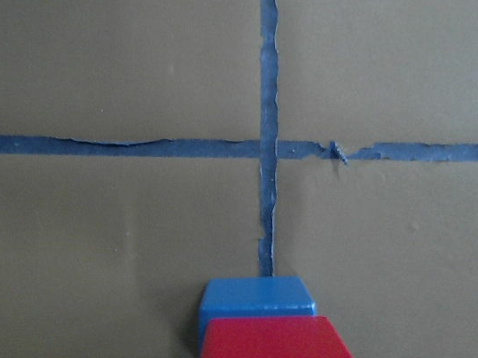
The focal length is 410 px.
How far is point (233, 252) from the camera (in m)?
0.220
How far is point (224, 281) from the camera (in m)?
0.212
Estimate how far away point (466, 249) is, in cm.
22.6
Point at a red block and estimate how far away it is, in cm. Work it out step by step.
Position in the image: (258, 336)
Endpoints: (206, 337), (340, 337)
Apparent size = 340 - 206 = 134 px
Actual size: about 4.9 cm
Distance = focal length * actual size / apparent size = 410 * 4.9 / 134 = 15.0 cm
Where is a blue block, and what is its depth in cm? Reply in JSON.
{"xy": [286, 291], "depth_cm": 19.2}
